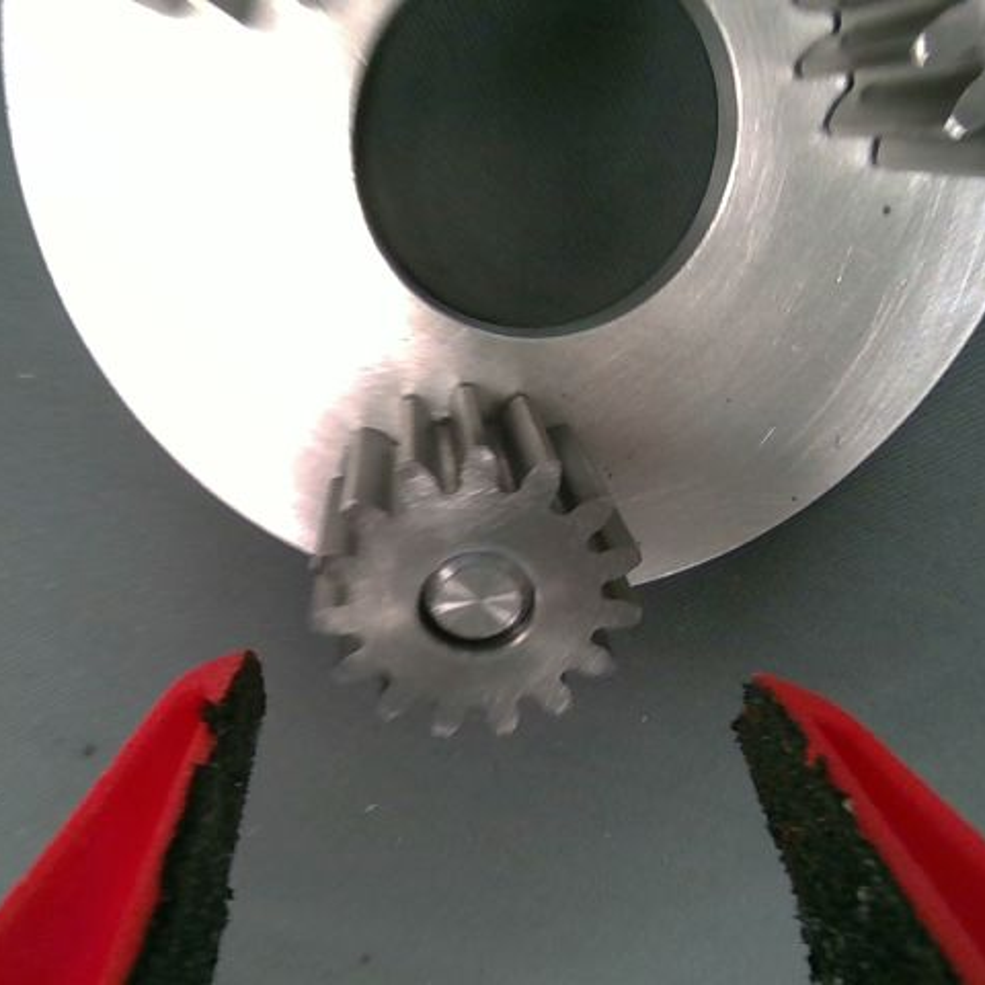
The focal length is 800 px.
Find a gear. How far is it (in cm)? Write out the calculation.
Pixel: (477, 559)
Edges: (317, 561), (637, 561)
Span in pixels = 637 − 317 = 320 px
Real span ≈ 3.9 cm
Distance = focal length × real span / span in pixels = 800 × 3.9 / 320 = 9.8 cm
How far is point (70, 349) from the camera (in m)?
0.12
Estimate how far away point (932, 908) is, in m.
0.06
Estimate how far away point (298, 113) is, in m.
0.10
